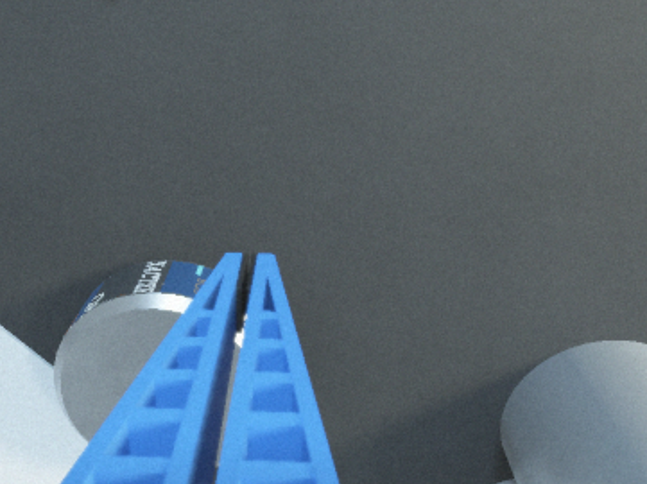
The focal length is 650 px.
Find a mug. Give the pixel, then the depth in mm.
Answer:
(629, 470), 223 mm

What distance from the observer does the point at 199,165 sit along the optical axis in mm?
246

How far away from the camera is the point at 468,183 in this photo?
251 millimetres

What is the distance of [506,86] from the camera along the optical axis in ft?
0.774

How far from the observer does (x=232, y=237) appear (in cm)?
25.8

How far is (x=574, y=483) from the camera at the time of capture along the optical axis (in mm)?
235

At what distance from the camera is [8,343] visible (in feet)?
0.903

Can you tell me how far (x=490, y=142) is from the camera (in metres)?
0.244

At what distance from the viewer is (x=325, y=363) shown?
28.4 centimetres

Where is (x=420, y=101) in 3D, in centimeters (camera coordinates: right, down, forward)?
(3.5, -5.1, 23.7)
